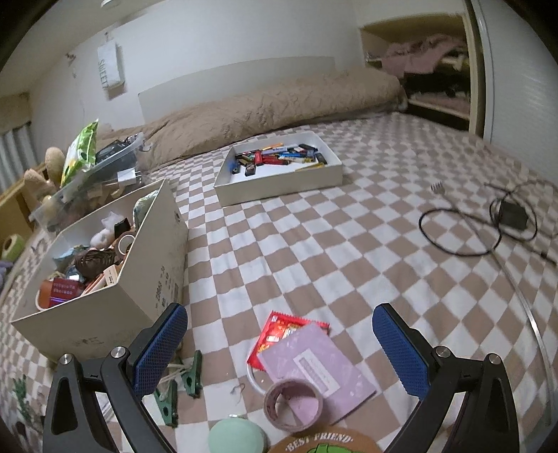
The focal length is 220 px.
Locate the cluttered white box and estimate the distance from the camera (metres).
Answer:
(151, 253), 0.216 metres

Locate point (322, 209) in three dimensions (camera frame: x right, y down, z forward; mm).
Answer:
(76, -29, 377)

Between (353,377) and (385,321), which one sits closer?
(385,321)

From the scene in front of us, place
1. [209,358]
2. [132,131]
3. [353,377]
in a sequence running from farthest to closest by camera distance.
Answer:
[132,131], [209,358], [353,377]

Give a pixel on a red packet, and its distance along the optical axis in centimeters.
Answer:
(284, 330), 19.9 centimeters

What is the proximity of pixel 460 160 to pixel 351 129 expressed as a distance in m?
0.445

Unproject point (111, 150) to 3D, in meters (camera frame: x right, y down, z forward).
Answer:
(-0.401, -0.192, 0.394)

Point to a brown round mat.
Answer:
[324, 446]

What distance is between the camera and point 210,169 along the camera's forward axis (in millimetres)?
658

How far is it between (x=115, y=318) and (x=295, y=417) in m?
0.185

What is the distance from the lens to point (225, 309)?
0.783 ft

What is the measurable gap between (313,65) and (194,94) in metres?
0.705

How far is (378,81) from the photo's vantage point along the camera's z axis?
0.847 meters

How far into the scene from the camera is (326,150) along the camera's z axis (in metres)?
0.531

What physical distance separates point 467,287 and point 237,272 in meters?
0.303

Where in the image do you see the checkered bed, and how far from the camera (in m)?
(297,246), 0.310 m

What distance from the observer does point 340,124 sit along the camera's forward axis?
86.0cm

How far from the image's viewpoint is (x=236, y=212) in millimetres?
425

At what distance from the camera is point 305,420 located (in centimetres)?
12.2

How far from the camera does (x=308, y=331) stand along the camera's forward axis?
18.7 centimetres

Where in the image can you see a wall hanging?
(110,70)

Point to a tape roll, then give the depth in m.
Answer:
(293, 406), 0.134 m
